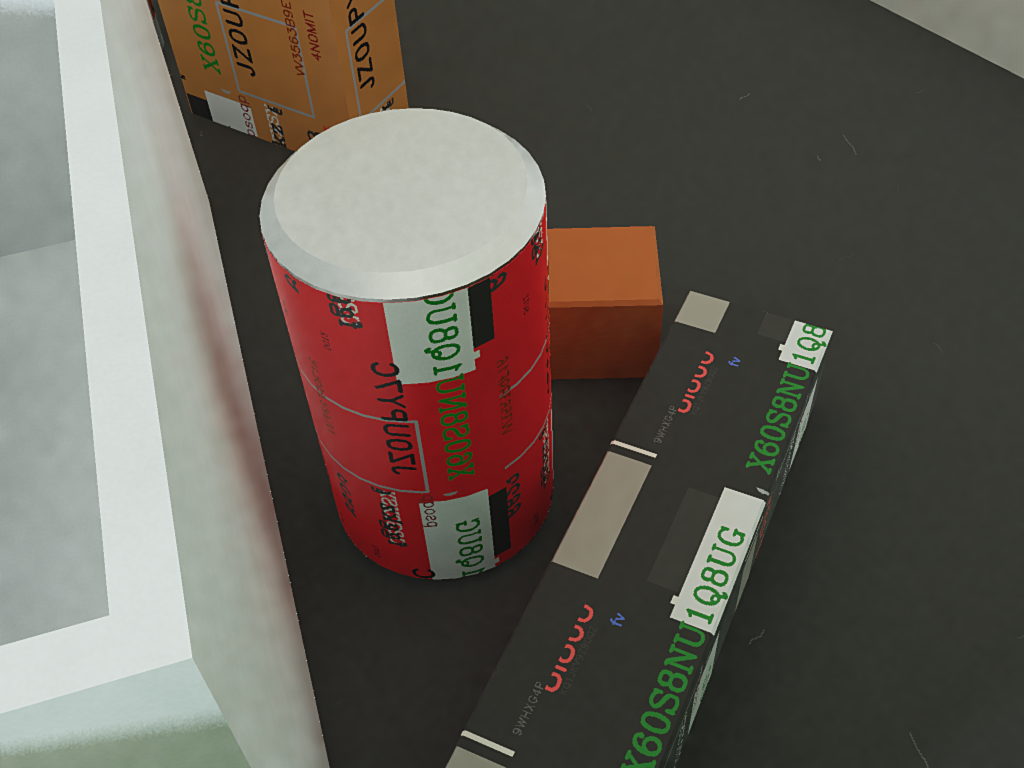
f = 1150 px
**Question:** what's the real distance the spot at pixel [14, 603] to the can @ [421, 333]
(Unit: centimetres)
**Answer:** About 16.5 cm.

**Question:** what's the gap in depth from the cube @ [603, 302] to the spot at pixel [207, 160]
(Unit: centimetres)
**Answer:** About 11.3 cm.

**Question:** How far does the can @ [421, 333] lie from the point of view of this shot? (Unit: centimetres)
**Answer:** About 25.2 cm.

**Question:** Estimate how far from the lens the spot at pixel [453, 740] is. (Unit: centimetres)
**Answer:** About 30.3 cm.

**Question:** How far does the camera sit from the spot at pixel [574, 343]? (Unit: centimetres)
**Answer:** About 36.9 cm.

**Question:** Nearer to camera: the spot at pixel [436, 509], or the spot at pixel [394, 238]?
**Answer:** The spot at pixel [394, 238].

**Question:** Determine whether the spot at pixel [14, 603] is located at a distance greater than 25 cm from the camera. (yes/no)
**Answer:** Yes.

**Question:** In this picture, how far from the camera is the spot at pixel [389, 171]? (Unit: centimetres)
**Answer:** About 26.6 cm.

